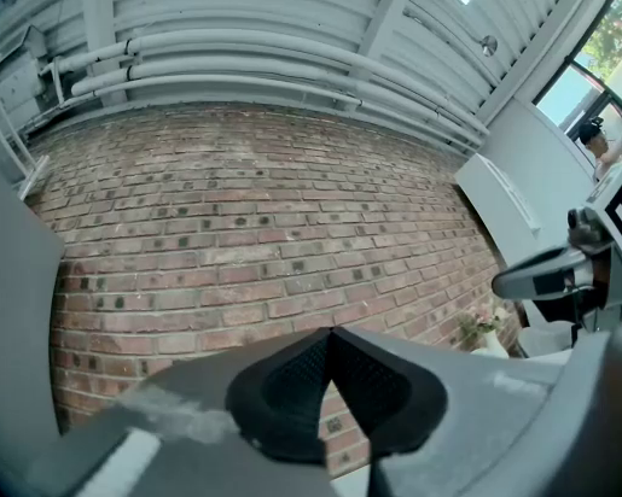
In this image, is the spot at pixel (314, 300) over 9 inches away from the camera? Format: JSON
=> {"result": true}
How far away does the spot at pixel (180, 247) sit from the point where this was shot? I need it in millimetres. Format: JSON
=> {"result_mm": 494}
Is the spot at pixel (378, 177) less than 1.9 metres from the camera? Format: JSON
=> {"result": true}
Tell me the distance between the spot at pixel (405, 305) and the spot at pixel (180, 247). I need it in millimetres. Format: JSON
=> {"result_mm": 759}
